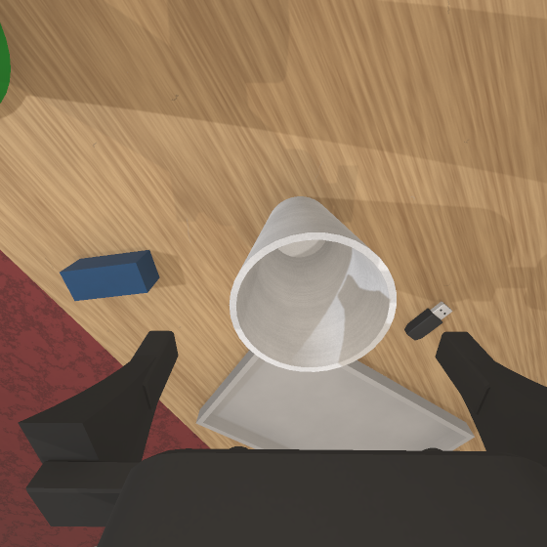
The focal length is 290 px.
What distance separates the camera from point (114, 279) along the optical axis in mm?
224

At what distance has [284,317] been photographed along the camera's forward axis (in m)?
0.169

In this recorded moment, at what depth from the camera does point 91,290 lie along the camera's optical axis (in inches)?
9.01

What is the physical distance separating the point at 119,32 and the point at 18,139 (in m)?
0.104

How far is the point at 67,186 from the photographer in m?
0.217

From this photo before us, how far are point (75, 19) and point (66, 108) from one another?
0.051 m

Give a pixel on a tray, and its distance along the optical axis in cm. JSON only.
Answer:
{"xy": [326, 410], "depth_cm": 31.7}

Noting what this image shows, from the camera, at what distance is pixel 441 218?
0.220 metres

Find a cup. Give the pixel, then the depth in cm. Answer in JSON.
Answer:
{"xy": [311, 291], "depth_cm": 19.3}

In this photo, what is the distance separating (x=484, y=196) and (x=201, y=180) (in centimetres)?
20.7

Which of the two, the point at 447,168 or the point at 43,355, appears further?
the point at 43,355

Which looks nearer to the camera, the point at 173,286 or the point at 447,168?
the point at 447,168

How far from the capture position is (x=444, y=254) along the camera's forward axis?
233 millimetres

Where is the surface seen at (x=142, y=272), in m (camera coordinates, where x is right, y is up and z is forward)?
(-0.101, 0.001, 0.224)

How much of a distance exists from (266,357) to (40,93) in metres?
0.223

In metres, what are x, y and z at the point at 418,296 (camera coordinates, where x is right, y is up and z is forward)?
(0.125, -0.020, 0.251)

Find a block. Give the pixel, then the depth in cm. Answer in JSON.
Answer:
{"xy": [110, 275], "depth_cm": 22.2}

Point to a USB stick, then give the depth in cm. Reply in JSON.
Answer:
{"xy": [427, 321], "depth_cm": 25.1}

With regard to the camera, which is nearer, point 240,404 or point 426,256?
point 426,256

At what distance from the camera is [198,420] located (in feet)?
1.015

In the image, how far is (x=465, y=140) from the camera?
0.641ft
